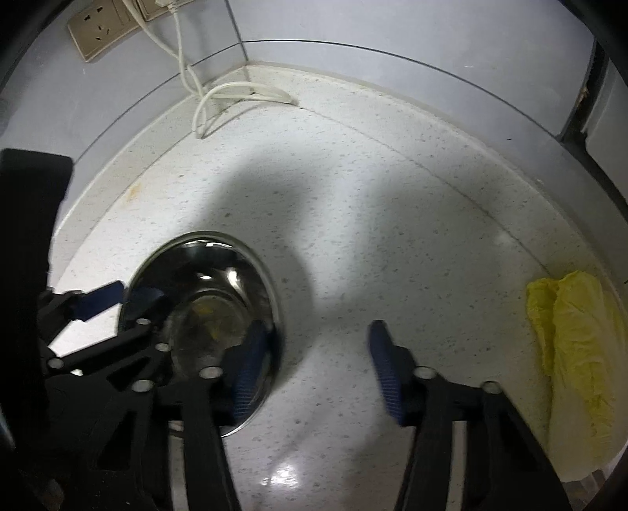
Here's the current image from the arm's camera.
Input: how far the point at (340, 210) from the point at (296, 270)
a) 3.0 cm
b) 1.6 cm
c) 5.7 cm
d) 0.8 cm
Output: c
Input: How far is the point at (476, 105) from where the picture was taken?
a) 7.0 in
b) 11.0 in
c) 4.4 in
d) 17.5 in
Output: c
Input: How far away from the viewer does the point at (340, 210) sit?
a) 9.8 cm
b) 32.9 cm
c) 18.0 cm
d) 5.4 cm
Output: c
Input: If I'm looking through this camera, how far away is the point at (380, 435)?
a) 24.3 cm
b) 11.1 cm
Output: b
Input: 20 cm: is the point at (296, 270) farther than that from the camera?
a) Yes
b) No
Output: b
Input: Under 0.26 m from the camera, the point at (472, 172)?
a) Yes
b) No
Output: a
